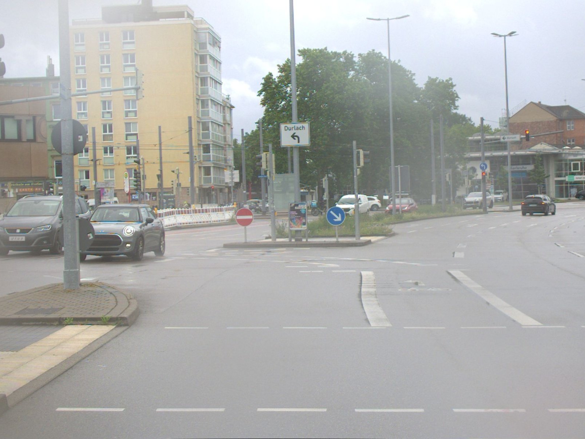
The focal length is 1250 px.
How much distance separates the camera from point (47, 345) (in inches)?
520

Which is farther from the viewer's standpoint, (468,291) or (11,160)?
(11,160)

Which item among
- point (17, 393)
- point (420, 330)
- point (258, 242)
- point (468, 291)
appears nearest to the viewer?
point (17, 393)

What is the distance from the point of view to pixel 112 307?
1658cm

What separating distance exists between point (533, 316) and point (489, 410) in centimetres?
739

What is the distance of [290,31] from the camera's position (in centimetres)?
4023

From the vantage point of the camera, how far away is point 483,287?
21456mm

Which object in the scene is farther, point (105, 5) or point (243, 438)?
point (105, 5)

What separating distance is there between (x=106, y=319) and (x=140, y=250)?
663 inches

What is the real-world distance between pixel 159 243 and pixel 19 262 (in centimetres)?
399

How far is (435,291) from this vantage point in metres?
20.9

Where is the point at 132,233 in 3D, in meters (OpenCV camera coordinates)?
(-4.08, 0.37, 31.93)

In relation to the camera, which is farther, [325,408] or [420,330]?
[420,330]

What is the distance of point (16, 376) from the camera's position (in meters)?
10.9

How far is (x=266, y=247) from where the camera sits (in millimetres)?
40130

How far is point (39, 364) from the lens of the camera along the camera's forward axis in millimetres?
11708

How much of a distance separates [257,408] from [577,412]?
2336 millimetres

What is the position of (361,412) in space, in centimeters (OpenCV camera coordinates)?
(50, 139, 909)

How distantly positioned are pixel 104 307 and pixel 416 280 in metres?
8.46

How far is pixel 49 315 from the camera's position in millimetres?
15615

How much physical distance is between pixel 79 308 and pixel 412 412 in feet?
27.3

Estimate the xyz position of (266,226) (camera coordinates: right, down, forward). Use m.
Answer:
(-0.84, 0.23, 40.24)

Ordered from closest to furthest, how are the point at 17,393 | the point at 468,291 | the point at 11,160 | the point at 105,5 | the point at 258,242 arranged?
the point at 17,393, the point at 105,5, the point at 468,291, the point at 258,242, the point at 11,160
